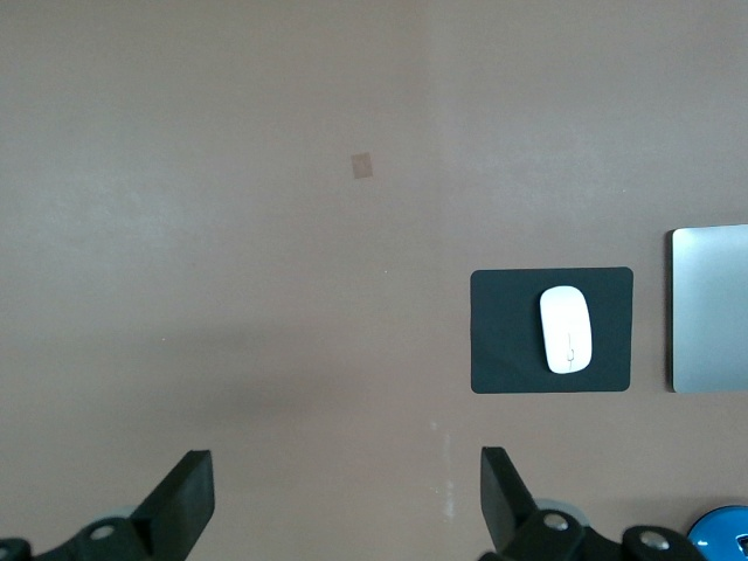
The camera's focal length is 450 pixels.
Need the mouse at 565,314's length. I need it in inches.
Maybe 4.3 inches.
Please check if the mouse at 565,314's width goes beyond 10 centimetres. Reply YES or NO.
NO
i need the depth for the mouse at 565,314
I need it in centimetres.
The depth is 56.2 centimetres.
